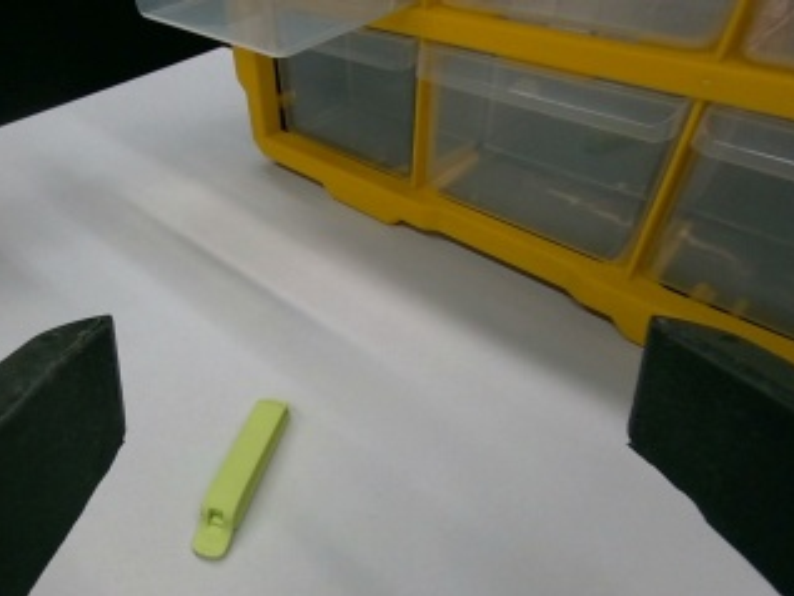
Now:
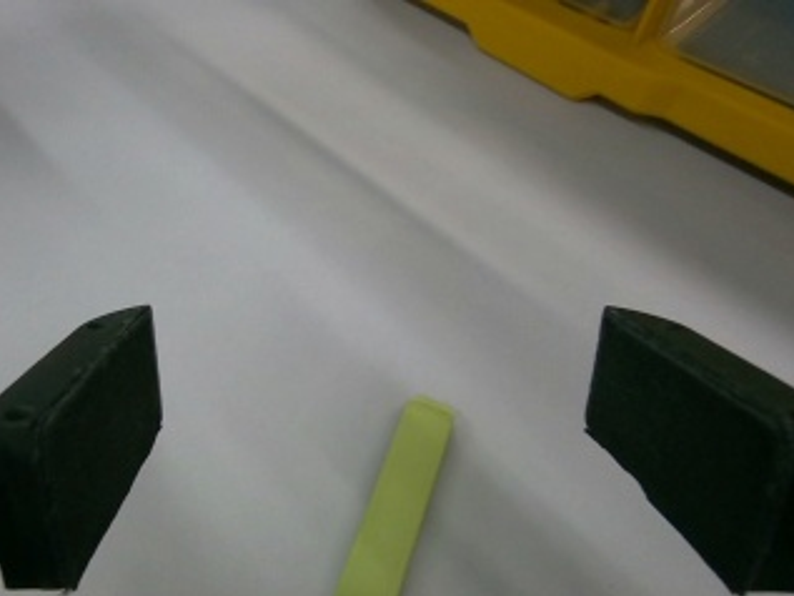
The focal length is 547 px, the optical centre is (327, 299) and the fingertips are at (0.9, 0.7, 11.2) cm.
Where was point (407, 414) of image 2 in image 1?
[257, 407]
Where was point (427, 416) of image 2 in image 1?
[268, 406]
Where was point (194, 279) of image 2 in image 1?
[132, 345]
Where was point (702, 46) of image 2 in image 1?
[453, 189]
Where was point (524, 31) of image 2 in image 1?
[354, 185]
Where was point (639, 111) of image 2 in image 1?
[425, 228]
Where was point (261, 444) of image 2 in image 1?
[168, 436]
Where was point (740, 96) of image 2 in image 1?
[472, 215]
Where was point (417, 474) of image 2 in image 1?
[259, 435]
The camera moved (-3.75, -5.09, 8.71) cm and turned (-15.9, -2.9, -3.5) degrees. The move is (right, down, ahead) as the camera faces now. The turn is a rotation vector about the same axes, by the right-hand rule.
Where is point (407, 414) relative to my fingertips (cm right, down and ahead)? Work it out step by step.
Same point in image 1: (257, 407)
Lens distortion: small
Without the rotation = (257, 407) rotated by (15.9, 2.9, 3.5) degrees = (284, 250)
Disparity in y = 250 - 414 = -164 px
Pixels from centre = 250 - 299 = -49 px
Depth = (focal length * move down - pixels from centre * move ahead) / disparity = (547 * (-5.09) - (-49) * 8.71) / (-164) = (-2784.23 - (-426.79)) / (-164) = -2357.44 / (-164) = 14.4 cm
Right of the camera = (x - centre x) * depth / focal length = (407 - 327) * 14.4 / 547 = 2.1 cm
Down from the camera = (y - centre y) * depth / focal length = (414 - 299) * 14.4 / 547 = 3.0 cm
Offset = (right, down, depth) - fingertips = (2.1, 3.0, 14.4) - (0.9, 0.7, 11.2) = (1.2, 2.3, 3.2) cm
Between the fingers? no
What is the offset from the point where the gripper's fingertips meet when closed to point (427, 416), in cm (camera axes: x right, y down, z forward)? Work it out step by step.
Same point in image 1: (268, 406)
Lens distortion: small
Without the rotation = (268, 406) rotated by (15.9, 2.9, 3.5) degrees = (295, 250)
Disparity in y = 250 - 416 = -166 px
Pixels from centre = 250 - 299 = -49 px
Depth = (focal length * move down - pixels from centre * move ahead) / disparity = (547 * (-5.09) - (-49) * 8.71) / (-166) = (-2784.23 - (-426.79)) / (-166) = -2357.44 / (-166) = 14.2 cm
Right of the camera = (x - centre x) * depth / focal length = (427 - 327) * 14.2 / 547 = 2.6 cm
Down from the camera = (y - centre y) * depth / focal length = (416 - 299) * 14.2 / 547 = 3.0 cm
Offset = (right, down, depth) - fingertips = (2.6, 3.0, 14.2) - (0.9, 0.7, 11.2) = (1.7, 2.3, 3.0) cm
Between the fingers? no
